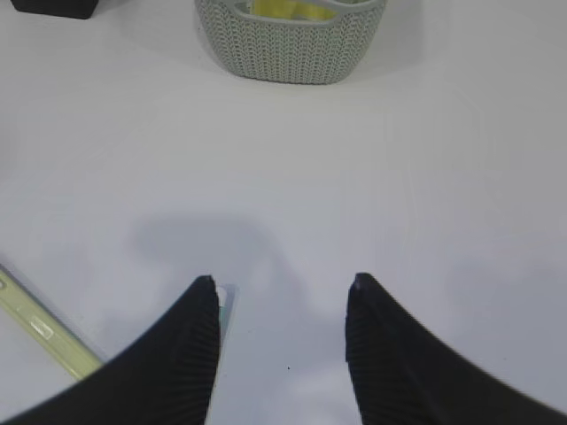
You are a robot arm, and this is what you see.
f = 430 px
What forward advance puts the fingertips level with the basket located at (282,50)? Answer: 0.254 m ahead.
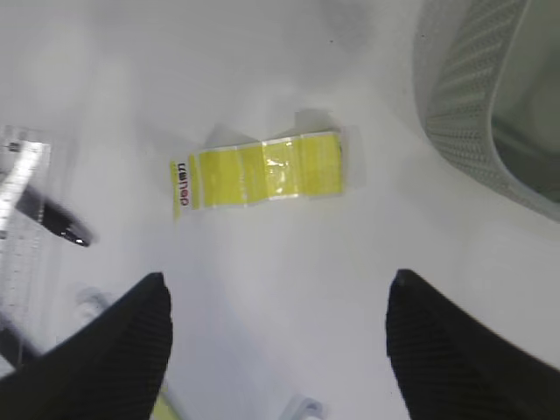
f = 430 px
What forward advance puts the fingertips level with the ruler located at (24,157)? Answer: 0.144 m ahead.
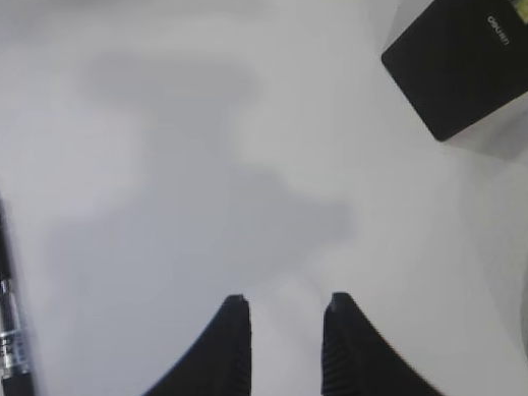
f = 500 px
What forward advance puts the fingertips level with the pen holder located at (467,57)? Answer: 0.200 m ahead.
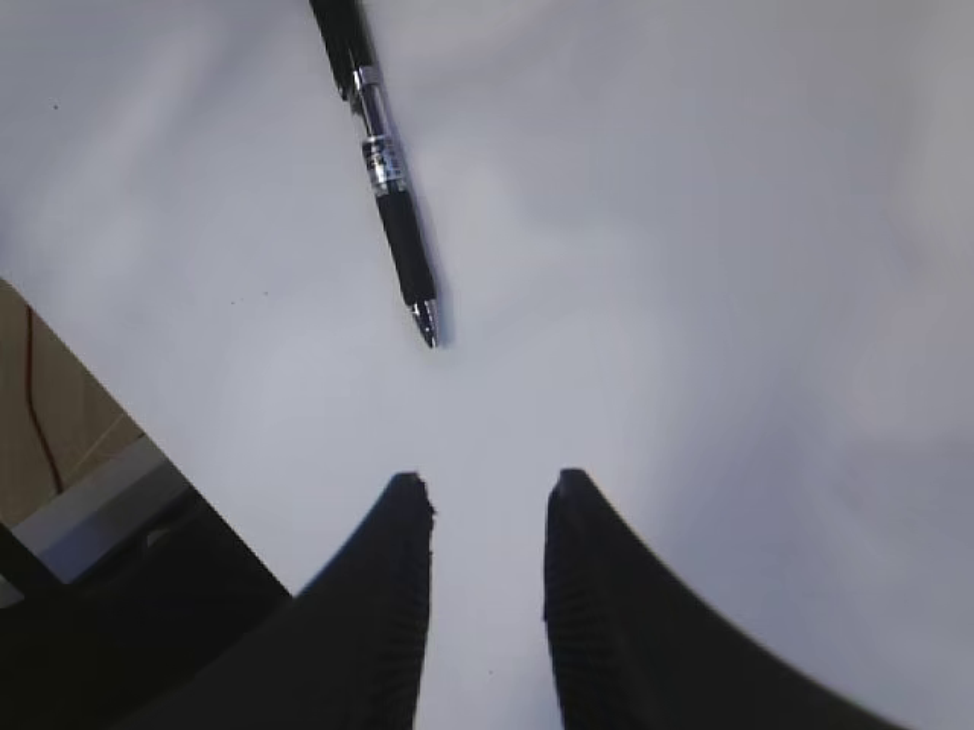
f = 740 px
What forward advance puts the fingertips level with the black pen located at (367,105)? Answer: 0.166 m ahead.
